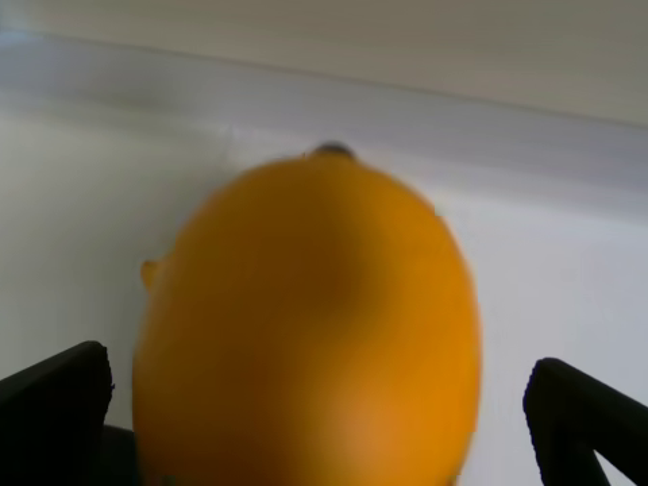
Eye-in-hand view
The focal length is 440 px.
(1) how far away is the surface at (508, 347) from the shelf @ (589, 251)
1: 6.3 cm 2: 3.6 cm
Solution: 1
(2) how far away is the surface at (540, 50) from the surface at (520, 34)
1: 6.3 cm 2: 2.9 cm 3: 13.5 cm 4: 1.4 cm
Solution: 4
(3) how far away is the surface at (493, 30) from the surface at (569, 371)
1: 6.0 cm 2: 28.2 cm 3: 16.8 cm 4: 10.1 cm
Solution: 3
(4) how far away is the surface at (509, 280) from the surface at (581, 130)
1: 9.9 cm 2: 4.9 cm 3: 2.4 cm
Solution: 1
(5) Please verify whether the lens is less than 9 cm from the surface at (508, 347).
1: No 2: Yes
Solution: 1
